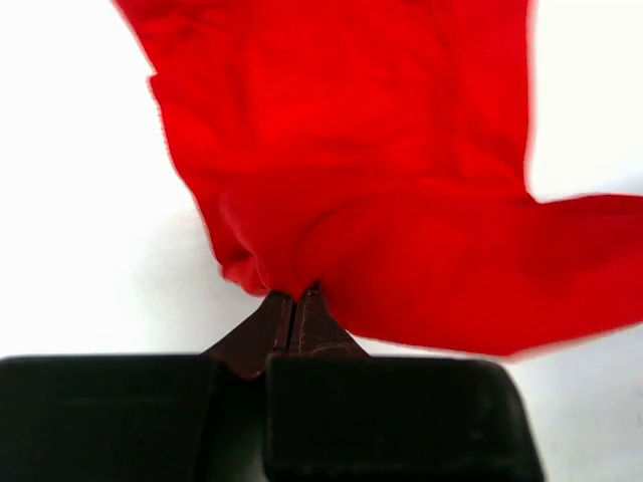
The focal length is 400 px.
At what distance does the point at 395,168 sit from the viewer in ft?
0.94

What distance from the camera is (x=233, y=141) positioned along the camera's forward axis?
0.867 feet

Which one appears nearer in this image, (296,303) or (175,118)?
(296,303)

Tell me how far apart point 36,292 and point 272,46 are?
22.8cm

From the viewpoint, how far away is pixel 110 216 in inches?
10.32

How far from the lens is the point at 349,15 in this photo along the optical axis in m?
0.26

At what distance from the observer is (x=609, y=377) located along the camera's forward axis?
1.251 ft

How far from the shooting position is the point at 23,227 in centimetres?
25.4

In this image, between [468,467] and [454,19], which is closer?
[468,467]

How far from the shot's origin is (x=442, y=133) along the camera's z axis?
0.935 feet

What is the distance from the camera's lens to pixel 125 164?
0.841ft

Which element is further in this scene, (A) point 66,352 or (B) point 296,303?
(A) point 66,352

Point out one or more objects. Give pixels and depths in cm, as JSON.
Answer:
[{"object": "cloth", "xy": [382, 181], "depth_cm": 28.5}]

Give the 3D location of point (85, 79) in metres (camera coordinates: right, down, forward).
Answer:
(-0.141, -0.102, 0.241)

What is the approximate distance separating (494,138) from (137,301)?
0.29 meters

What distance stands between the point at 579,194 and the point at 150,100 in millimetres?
338

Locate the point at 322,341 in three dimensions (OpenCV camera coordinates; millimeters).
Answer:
(2, 22, 88)

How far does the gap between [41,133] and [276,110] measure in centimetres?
14.8
